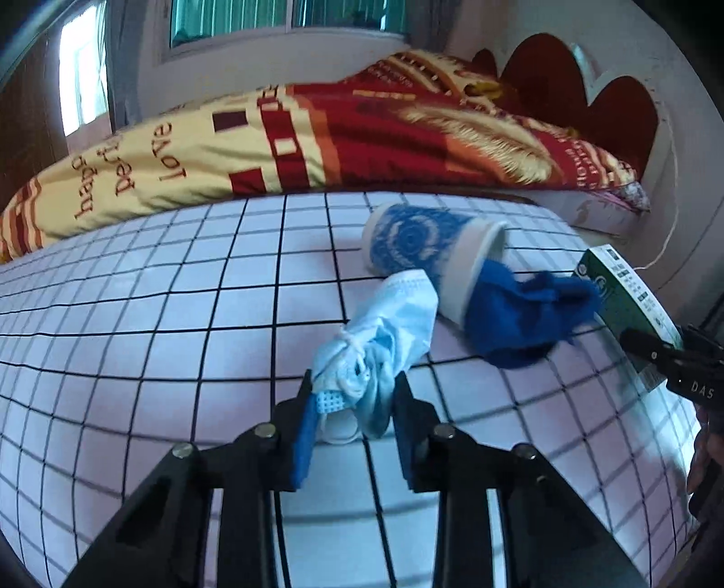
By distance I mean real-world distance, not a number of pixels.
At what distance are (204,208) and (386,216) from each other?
0.235 meters

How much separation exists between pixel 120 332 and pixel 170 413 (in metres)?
0.092

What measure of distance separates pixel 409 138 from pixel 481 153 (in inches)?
4.68

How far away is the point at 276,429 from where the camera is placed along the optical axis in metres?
0.073

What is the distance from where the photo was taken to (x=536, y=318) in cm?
12.3

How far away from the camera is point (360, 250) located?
9.30 inches

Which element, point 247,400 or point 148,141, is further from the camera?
point 148,141

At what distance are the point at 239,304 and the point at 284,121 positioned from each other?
264 mm

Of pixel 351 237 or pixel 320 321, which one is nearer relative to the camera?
pixel 320 321

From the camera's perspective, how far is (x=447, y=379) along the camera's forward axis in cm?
15.2

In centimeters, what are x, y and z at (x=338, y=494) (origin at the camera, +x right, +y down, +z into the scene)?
(-1.0, 9.2, 10.3)

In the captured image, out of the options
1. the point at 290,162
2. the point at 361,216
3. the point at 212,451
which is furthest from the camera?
the point at 290,162

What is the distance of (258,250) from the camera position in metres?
0.229

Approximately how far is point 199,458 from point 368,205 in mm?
286

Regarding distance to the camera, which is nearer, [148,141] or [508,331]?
[508,331]

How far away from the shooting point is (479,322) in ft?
0.453

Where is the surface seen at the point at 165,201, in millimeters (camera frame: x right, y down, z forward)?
(-263, -130, 292)

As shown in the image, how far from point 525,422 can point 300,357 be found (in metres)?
0.140

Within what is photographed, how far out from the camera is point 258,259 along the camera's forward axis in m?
0.220

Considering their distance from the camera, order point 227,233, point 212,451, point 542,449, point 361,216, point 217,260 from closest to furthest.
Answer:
point 212,451, point 542,449, point 217,260, point 227,233, point 361,216

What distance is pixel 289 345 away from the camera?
16.2cm

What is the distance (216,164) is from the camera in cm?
29.8

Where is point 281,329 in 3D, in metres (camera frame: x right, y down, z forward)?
(-0.051, 0.022, 0.171)
